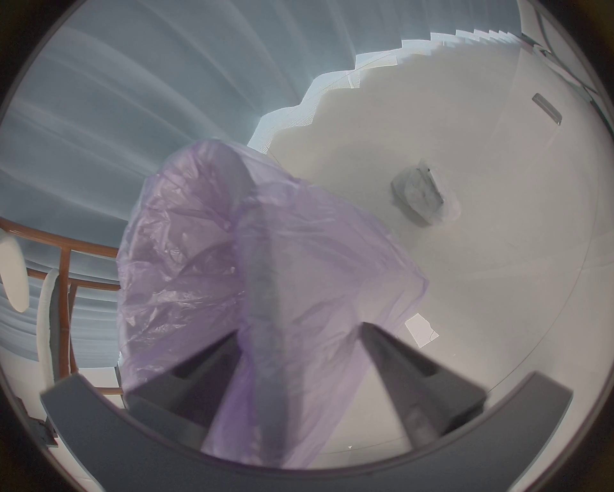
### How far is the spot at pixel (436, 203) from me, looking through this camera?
159 millimetres

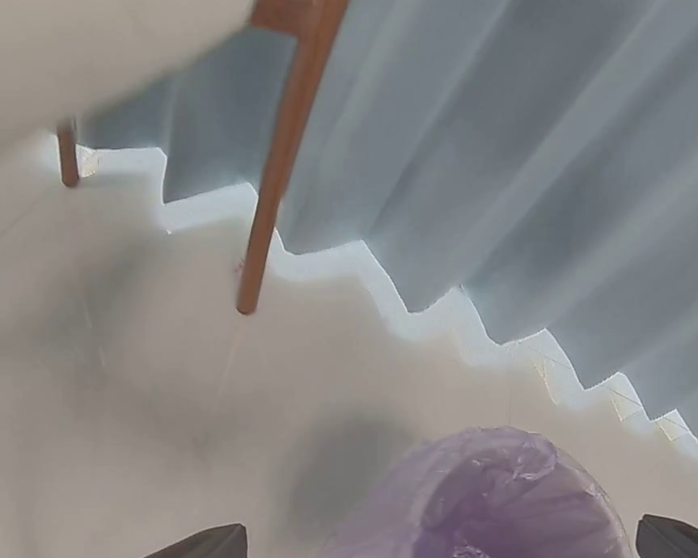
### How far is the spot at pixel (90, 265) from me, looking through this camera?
539 millimetres

